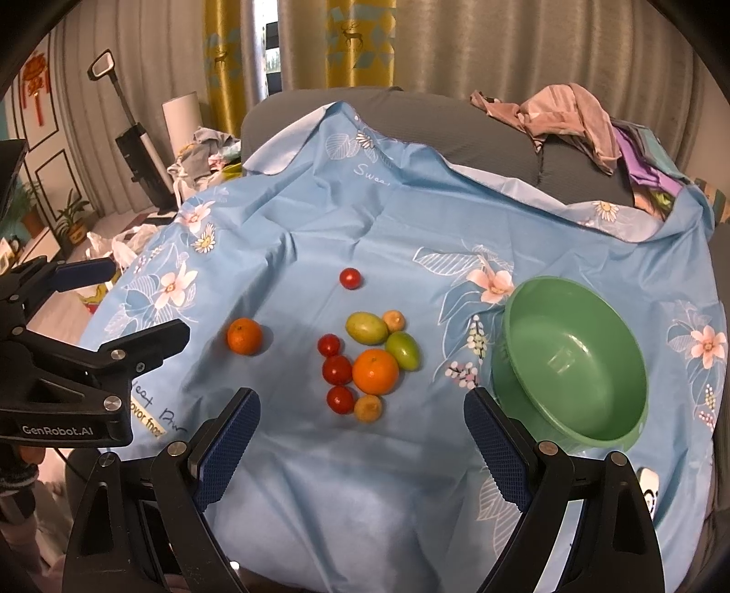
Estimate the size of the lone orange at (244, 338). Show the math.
True span ≈ 4.2 cm
Opposite edges: (244, 317), (244, 356)
Span in pixels = 356 - 317 = 39 px
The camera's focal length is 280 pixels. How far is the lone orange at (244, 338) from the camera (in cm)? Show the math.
Depth = focal length · true span / span in pixels = 280 · 4.2 / 39 = 30.2 cm
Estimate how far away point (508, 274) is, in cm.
37.2
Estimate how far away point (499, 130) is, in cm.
47.3
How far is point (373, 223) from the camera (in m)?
0.447
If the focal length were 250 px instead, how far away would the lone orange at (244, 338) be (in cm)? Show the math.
Depth = focal length · true span / span in pixels = 250 · 4.2 / 39 = 26.9 cm
